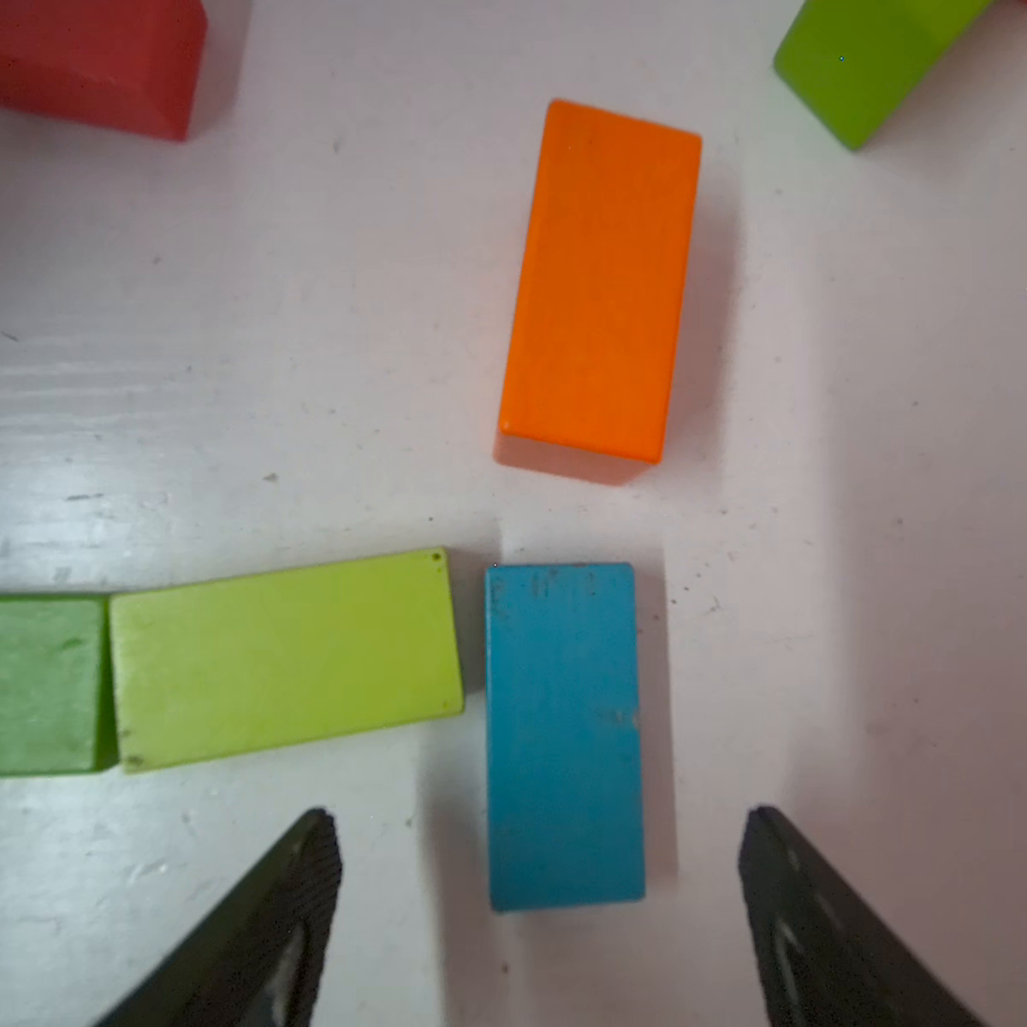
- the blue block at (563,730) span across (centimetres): 2.9
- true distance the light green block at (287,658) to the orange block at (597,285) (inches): 3.3
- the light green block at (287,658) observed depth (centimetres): 10.4
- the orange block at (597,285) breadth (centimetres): 2.9
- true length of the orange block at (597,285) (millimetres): 58
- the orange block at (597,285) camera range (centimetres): 10.2
